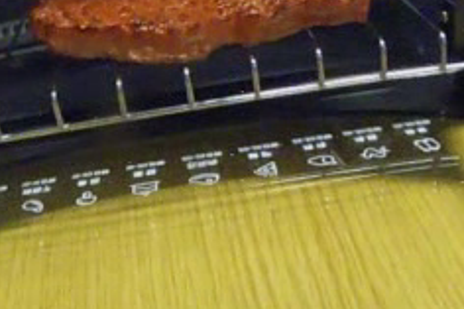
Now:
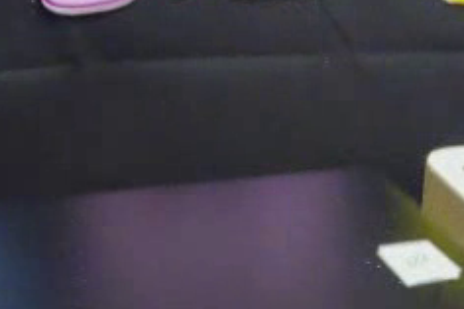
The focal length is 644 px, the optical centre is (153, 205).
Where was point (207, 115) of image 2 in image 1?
out of view
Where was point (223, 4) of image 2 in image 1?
out of view
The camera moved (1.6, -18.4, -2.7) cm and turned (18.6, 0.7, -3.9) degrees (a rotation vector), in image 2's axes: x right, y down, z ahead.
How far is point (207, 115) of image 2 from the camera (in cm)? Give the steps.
In image 1: out of view, so can't triangulate
Depth by eye ~ 75.6 cm
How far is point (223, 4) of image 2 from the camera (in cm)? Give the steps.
In image 1: out of view, so can't triangulate
Depth by eye ~ 71.7 cm
